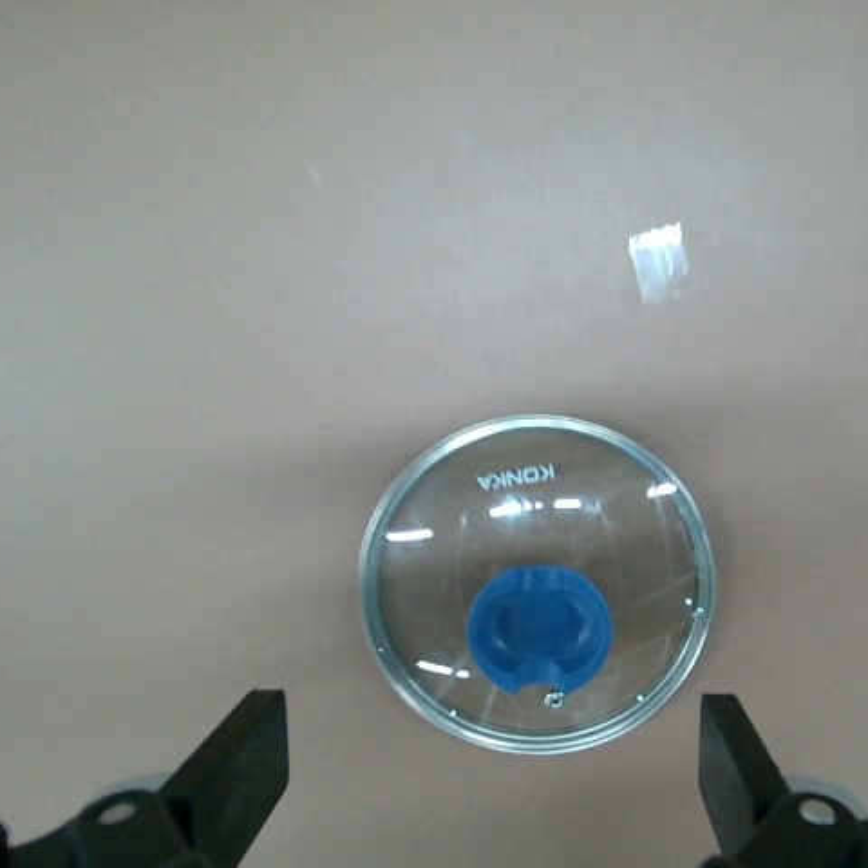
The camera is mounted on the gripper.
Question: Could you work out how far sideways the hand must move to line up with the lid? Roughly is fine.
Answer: 9 mm right

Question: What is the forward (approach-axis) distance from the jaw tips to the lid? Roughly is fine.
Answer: 140 mm

